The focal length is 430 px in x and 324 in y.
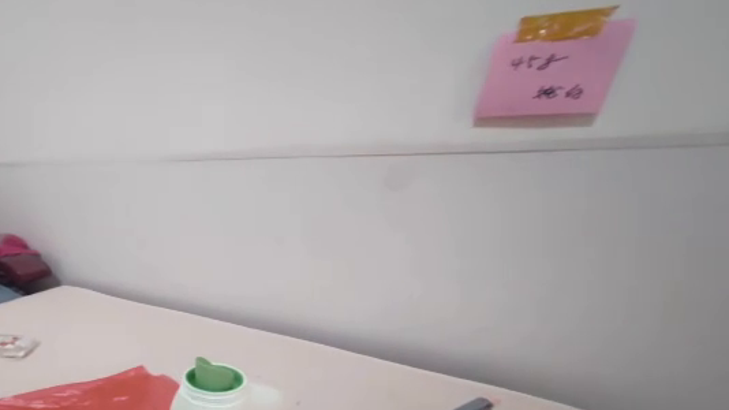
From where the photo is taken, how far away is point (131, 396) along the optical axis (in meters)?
0.56

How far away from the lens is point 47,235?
1154mm

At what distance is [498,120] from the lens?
854mm

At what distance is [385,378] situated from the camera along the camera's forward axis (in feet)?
2.54

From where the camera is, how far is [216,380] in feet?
1.06

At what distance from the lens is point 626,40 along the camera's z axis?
2.653ft

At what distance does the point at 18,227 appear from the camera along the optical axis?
114.8 cm
